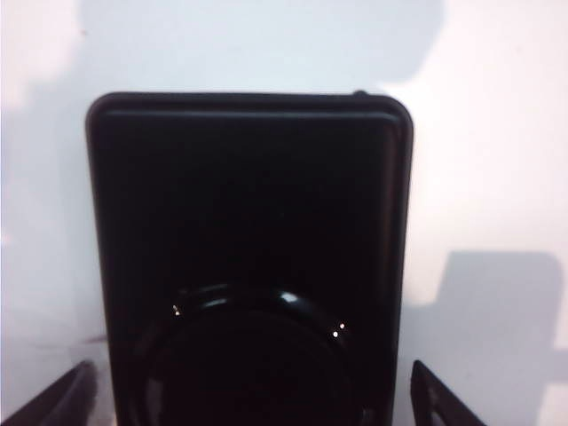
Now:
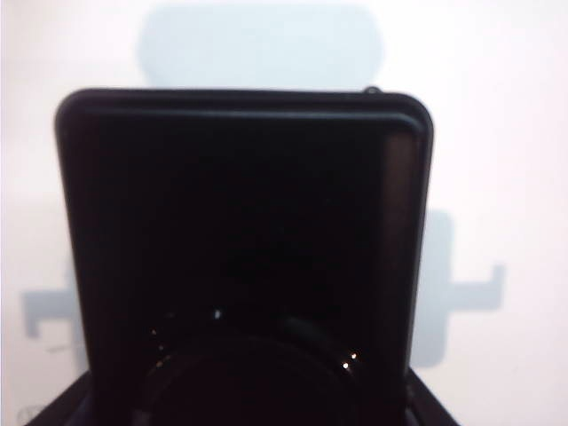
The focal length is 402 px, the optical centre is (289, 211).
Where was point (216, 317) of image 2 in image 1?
moved
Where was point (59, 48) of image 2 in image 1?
out of view
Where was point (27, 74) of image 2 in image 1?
out of view
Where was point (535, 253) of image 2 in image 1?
out of view
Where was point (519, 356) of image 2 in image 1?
out of view
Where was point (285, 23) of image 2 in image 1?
out of view
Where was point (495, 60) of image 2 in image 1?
out of view
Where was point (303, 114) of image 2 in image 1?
moved
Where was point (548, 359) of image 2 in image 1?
out of view
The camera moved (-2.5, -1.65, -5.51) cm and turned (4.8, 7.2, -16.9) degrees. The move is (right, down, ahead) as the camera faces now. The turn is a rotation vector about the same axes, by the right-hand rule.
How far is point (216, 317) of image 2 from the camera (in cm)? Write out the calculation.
Same point in image 1: it moved, so can't triangulate
Depth ≈ 7.9 cm
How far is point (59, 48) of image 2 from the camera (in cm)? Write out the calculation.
Same point in image 1: out of view, so can't triangulate
Depth ≈ 13.9 cm
